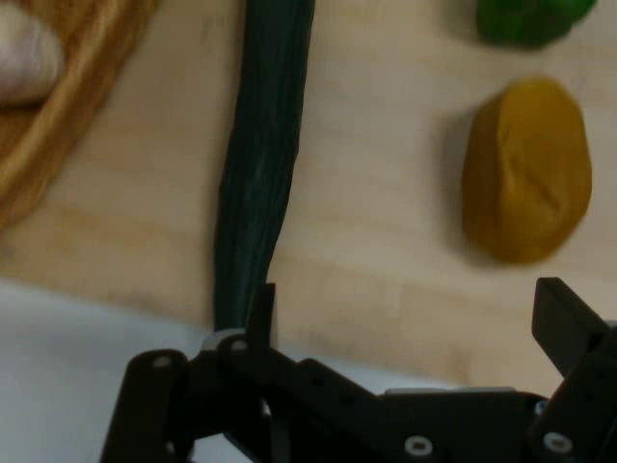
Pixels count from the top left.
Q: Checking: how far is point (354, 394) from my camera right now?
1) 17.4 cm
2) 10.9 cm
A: 2)
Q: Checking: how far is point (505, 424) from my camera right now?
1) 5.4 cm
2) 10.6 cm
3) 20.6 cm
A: 2)
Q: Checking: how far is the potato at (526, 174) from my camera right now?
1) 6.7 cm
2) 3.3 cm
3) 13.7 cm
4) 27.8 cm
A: 4)
